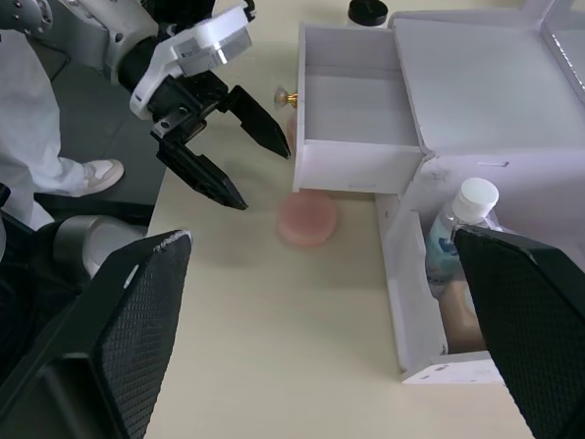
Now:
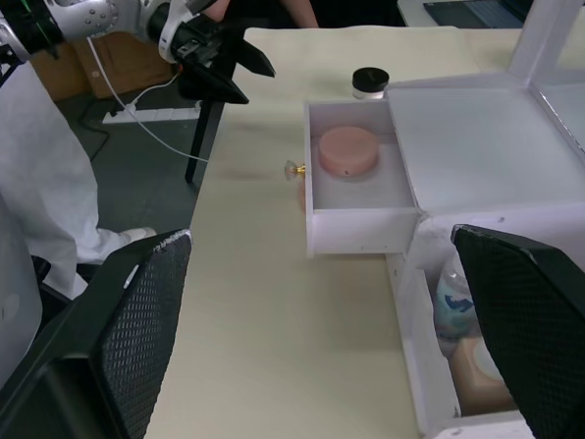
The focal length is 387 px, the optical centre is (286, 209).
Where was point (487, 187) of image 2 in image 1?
[493, 129]
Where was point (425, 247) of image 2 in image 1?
[424, 189]
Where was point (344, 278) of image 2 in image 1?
[331, 217]
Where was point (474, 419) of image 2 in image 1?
[461, 356]
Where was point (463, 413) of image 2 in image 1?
[450, 351]
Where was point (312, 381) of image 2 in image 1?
[297, 317]
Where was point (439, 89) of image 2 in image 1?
[448, 23]
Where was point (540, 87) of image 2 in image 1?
[553, 31]
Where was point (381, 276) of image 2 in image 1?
[369, 217]
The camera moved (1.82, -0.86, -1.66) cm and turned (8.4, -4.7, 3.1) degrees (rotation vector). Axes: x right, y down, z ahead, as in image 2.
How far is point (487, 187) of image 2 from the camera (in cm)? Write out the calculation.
Match in image 1: (493, 129)
Lens distortion: small
With the camera's turn undone = (493, 129) rotated by (-8.4, 4.7, -3.1) degrees = (527, 172)
Shift in x = 527 - 487 = 40 px
Pixels from centre = 527 - 286 = 241 px
Depth = (focal length * move right - pixels from centre * move ahead) / shift = (387 * 1.82 - 241 * (-1.66)) / 40 = (704.34 - (-400.06)) / 40 = 1104.4 / 40 = 27.6 cm
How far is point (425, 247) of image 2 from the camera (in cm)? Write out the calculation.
Match in image 1: (424, 189)
Lens distortion: small
With the camera's turn undone = (424, 189) rotated by (-8.4, 4.7, -3.1) degrees = (461, 238)
Shift in x = 461 - 425 = 36 px
Pixels from centre = 461 - 286 = 175 px
Depth = (focal length * move right - pixels from centre * move ahead) / shift = (387 * 1.82 - 175 * (-1.66)) / 36 = (704.34 - (-290.5)) / 36 = 994.84 / 36 = 27.6 cm
